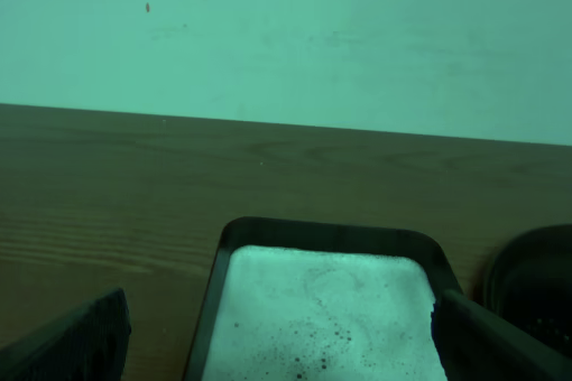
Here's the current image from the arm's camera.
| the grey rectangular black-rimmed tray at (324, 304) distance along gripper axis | 5.5 inches |
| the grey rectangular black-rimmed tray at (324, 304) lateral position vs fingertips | 1.3 inches to the right |
